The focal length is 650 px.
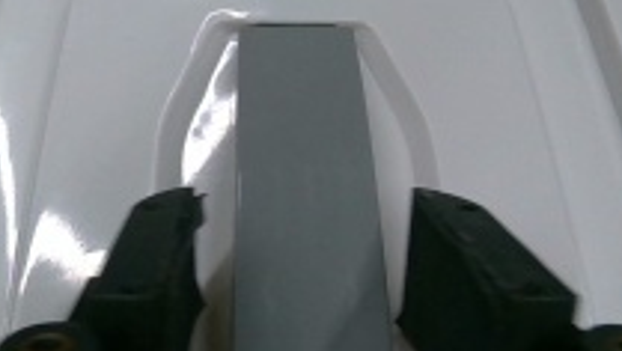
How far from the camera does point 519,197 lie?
14.6 centimetres

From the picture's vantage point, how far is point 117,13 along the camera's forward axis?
16.2 cm

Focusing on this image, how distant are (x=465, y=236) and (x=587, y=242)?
64 millimetres

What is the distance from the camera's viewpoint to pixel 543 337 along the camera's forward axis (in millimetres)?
73

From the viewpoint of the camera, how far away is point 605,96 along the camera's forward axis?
0.160 metres

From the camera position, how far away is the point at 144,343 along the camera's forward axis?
2.86 inches

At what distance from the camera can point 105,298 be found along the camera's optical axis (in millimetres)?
71

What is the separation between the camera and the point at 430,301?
0.301 ft

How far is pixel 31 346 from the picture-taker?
66mm

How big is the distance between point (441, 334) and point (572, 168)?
8.1cm

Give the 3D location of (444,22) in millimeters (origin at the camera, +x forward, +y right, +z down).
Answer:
(171, 34, -39)

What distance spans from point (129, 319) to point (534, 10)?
140 mm

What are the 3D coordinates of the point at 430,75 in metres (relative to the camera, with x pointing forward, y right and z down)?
(0.164, 0.029, -0.024)

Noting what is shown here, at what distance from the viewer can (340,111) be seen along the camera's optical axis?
12.5 centimetres

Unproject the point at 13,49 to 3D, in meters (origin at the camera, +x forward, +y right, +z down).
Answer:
(0.151, -0.072, -0.031)

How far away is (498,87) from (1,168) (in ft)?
0.381

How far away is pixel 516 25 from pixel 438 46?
2.1 cm

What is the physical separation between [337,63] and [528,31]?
6.2 cm
